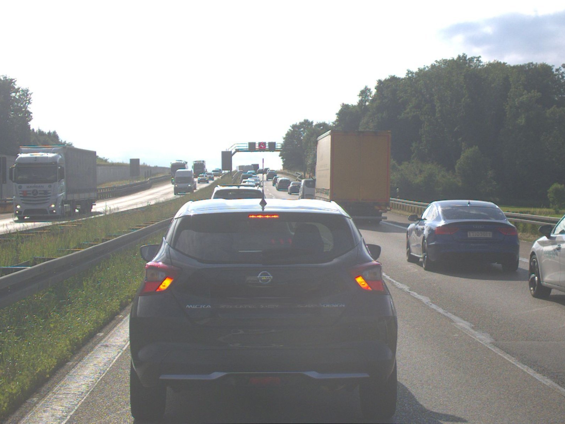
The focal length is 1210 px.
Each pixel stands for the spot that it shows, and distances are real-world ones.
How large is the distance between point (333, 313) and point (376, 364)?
40 cm

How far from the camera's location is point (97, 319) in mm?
13089

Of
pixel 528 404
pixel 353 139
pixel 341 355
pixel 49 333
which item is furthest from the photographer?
pixel 353 139

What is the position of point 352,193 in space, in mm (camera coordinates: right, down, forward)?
(2970, -786, 50927)

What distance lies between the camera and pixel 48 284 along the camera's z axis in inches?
507

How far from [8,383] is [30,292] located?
10.1 ft

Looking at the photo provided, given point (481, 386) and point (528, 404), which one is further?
point (481, 386)

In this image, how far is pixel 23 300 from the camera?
11.6 metres

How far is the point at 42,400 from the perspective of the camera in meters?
8.87

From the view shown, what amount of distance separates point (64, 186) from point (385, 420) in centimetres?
6085

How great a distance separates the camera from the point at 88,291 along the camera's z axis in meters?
14.5

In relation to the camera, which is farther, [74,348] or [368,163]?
[368,163]

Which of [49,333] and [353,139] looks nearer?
[49,333]

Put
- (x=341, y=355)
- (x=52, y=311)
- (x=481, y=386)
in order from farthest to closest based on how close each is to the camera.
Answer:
1. (x=52, y=311)
2. (x=481, y=386)
3. (x=341, y=355)

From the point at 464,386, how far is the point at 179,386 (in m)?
2.96

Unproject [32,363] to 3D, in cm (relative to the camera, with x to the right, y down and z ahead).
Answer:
(-198, 119, 963)

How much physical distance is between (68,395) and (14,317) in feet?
8.68

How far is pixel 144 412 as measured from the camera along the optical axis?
7472 mm

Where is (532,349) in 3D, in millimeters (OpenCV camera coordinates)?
(2446, 1331, 11798)

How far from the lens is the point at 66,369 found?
34.2ft

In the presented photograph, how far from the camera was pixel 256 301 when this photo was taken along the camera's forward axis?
7.44 meters

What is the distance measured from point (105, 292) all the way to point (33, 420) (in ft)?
21.7

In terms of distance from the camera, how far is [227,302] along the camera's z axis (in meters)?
7.17
